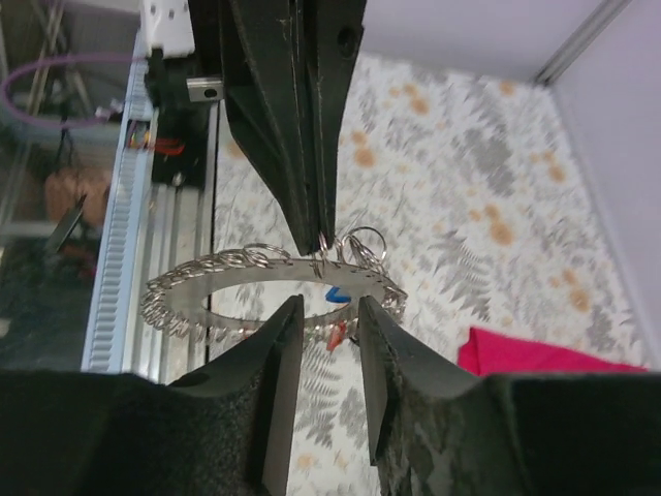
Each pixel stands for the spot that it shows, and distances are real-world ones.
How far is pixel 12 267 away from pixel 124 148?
204 mm

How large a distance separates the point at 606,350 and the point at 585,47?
2.074 feet

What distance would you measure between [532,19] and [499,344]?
66.4cm

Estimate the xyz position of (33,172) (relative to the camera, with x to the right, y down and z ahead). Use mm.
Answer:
(-389, -104, 517)

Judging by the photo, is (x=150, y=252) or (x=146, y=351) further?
(x=150, y=252)

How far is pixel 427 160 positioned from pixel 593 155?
1.281ft

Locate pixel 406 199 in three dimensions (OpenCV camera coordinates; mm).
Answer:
(117, -86, 657)

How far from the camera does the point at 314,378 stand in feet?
1.656

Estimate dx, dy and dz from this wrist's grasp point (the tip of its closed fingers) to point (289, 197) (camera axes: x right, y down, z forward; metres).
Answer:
(-0.018, -0.042, 0.023)

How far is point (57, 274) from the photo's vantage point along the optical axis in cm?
47.0

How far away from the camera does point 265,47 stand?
137 mm

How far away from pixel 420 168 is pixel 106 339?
529mm

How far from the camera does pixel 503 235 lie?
685 mm

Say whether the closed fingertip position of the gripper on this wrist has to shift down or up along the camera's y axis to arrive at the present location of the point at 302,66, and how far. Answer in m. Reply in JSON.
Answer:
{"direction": "up", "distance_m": 0.086}

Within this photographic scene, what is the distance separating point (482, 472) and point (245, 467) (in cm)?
4.1

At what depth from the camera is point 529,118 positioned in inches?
32.86

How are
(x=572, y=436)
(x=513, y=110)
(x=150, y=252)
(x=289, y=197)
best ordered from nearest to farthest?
(x=572, y=436) < (x=289, y=197) < (x=150, y=252) < (x=513, y=110)

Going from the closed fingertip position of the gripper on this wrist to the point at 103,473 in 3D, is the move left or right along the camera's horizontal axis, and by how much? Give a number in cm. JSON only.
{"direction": "left", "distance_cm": 1.6}

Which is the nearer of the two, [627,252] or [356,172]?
[356,172]

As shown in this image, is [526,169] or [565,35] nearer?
[526,169]

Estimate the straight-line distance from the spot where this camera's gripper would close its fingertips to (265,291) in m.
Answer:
0.393

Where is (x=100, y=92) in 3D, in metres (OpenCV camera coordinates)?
(-0.343, -0.235, 0.587)

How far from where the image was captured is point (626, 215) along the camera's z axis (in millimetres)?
748

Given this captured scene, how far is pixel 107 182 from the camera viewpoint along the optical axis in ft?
1.763

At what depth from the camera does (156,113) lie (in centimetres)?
59.0

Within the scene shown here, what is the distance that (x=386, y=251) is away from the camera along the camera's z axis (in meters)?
0.606

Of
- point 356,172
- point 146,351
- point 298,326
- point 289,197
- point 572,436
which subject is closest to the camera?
point 572,436
